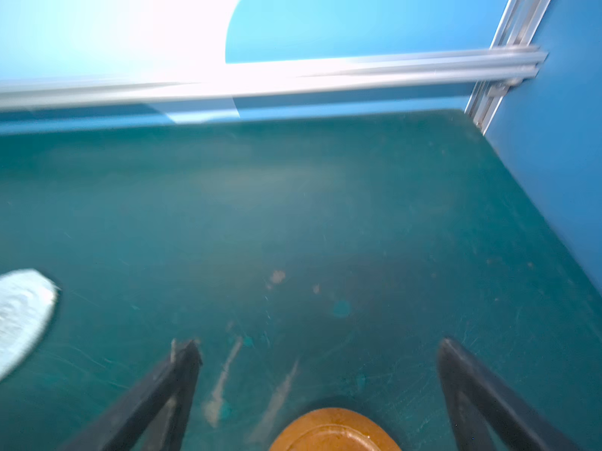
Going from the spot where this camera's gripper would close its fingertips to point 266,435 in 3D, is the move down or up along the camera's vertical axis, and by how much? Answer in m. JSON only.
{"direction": "down", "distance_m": 0.095}

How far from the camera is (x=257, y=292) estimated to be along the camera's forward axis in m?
0.253

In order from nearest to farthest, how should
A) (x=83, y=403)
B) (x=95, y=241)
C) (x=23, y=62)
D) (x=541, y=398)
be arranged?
(x=541, y=398), (x=83, y=403), (x=95, y=241), (x=23, y=62)

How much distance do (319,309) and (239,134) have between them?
0.301 m

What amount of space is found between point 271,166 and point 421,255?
0.223 m

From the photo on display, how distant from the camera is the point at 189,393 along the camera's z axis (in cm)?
9.6

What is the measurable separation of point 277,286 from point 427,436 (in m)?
0.156

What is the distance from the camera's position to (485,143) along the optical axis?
0.356 metres

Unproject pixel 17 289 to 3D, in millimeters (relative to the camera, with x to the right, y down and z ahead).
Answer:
(-284, 59, 271)

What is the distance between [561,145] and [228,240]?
1.290 ft

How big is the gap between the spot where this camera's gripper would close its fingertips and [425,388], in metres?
0.154

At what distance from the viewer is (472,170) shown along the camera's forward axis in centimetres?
32.7

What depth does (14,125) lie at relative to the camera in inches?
18.84

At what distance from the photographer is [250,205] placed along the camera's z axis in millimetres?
321

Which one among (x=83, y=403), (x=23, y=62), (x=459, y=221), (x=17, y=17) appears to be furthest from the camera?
(x=23, y=62)

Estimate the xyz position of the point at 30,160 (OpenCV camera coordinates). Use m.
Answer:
(-0.429, -0.098, 0.414)

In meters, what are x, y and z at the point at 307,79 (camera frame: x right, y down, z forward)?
(0.009, -0.195, 0.350)

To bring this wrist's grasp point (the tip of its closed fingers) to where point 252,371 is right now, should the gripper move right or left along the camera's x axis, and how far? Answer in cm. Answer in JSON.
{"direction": "left", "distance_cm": 4.2}

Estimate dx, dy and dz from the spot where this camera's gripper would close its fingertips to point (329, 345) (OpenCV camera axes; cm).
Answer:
(2.2, 5.0, 12.3)

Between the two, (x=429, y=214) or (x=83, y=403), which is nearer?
(x=83, y=403)

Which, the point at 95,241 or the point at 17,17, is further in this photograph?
the point at 17,17

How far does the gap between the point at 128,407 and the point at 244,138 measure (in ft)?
1.267

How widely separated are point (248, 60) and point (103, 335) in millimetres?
368

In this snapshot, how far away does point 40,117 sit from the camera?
0.464m

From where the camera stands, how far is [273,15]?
1.089 ft

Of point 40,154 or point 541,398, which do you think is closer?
point 541,398

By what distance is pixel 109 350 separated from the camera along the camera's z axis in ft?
0.768
